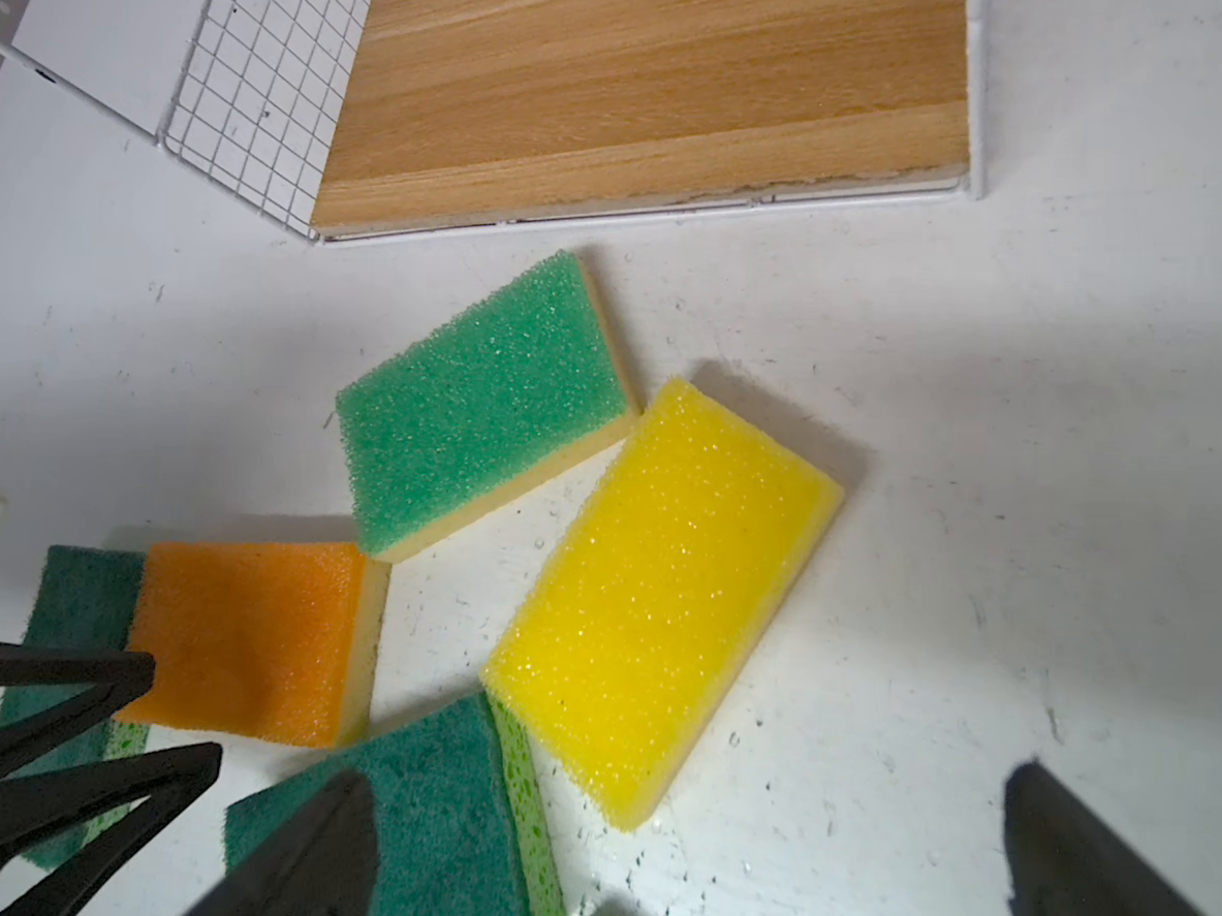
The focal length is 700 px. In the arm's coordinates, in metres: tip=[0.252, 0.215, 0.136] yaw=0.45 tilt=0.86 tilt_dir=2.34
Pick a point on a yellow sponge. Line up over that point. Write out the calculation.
Yellow sponge: pixel (674, 565)
Where the gripper would land: (830, 724)
Offset right in the picture ≈ -0.042 m
Offset up in the picture ≈ 0.044 m
Picture right, in the arm's axes = (cos(yaw), sin(yaw)) = (cos(0.45), sin(0.45)) = (0.900, 0.435)
Picture up, in the arm's axes = (-sin(yaw), cos(yaw)) = (-0.435, 0.900)
Move = offset right × picture right + offset up × picture up = -0.042 × (0.900, 0.435) + 0.044 × (-0.435, 0.900) = (-0.057, 0.021) m
New position = tip + move = (0.252, 0.215) + (-0.057, 0.021) = (0.195, 0.236) m
Distance to move = √((-0.057)² + 0.021²) = 0.061 m
Already lined up (within 0.02 m)? 0.061 ≥ 0.02, so no
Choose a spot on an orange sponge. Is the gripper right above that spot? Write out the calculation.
Orange sponge: pixel (253, 617)
Where the gripper would land: (830, 724)
Offset right in the picture ≈ -0.220 m
Offset up in the picture ≈ 0.033 m
Picture right, in the arm's axes = (cos(yaw), sin(yaw)) = (cos(0.45), sin(0.45)) = (0.900, 0.435)
Picture up, in the arm's axes = (-sin(yaw), cos(yaw)) = (-0.435, 0.900)
Move = offset right × picture right + offset up × picture up = -0.220 × (0.900, 0.435) + 0.033 × (-0.435, 0.900) = (-0.212, -0.066) m
New position = tip + move = (0.252, 0.215) + (-0.212, -0.066) = (0.040, 0.149) m
Distance to move = √((-0.212)² + (-0.066)²) = 0.222 m
Lined up (within 0.02 m)? 0.222 ≥ 0.02, so no
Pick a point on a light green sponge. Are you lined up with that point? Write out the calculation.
Light green sponge: pixel (501, 402)
Where the gripper would land: (830, 724)
Offset right in the picture ≈ -0.111 m
Offset up in the picture ≈ 0.102 m
Picture right, in the arm's axes = (cos(yaw), sin(yaw)) = (cos(0.45), sin(0.45)) = (0.900, 0.435)
Picture up, in the arm's axes = (-sin(yaw), cos(yaw)) = (-0.435, 0.900)
Move = offset right × picture right + offset up × picture up = -0.111 × (0.900, 0.435) + 0.102 × (-0.435, 0.900) = (-0.144, 0.044) m
New position = tip + move = (0.252, 0.215) + (-0.144, 0.044) = (0.108, 0.259) m
Distance to move = √((-0.144)² + 0.044²) = 0.151 m
Lined up (within 0.02 m)? 0.151 ≥ 0.02, so no
